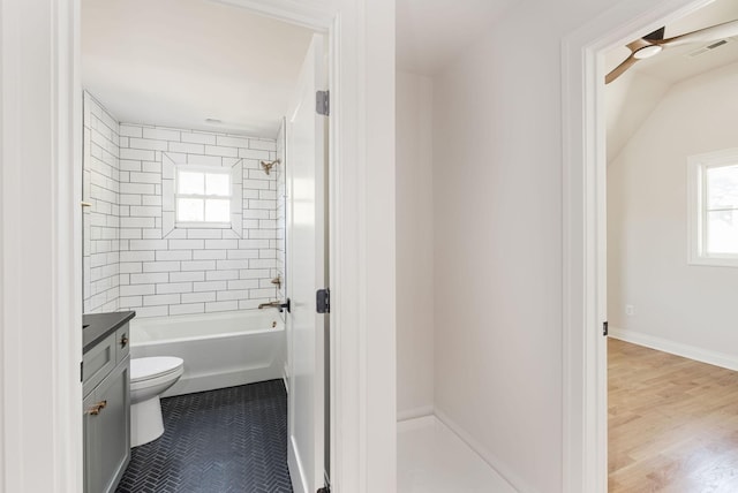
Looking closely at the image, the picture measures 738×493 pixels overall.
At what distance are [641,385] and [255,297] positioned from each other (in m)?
3.85

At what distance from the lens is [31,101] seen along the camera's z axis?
2.70 ft

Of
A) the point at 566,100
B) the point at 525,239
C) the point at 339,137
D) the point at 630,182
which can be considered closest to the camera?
the point at 339,137

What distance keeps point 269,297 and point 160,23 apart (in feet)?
9.15

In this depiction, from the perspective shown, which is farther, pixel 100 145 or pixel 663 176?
pixel 663 176

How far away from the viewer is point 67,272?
34.6 inches

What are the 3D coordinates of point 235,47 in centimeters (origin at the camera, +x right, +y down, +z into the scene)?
(-83, -124, 213)

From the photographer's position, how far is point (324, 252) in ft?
4.37

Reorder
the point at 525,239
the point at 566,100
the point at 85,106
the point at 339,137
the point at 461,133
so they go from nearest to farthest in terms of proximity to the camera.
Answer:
the point at 339,137, the point at 566,100, the point at 525,239, the point at 461,133, the point at 85,106

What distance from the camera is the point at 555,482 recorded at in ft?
5.23

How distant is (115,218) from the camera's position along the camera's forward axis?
11.0 feet

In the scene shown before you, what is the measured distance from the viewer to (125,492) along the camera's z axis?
1.79 meters

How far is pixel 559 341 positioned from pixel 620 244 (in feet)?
11.6

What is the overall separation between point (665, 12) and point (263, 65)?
2.15 metres

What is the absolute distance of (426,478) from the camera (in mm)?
1945

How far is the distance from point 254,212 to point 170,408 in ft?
6.81

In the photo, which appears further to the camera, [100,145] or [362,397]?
[100,145]

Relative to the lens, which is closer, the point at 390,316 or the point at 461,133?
the point at 390,316

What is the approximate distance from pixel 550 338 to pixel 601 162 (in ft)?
2.70

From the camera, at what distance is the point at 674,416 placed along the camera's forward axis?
97.0 inches

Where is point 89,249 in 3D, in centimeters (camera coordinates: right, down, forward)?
(-229, 2, 281)

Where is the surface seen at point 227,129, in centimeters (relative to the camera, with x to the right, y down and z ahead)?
(-150, -124, 365)

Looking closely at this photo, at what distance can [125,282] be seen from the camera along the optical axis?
11.3ft
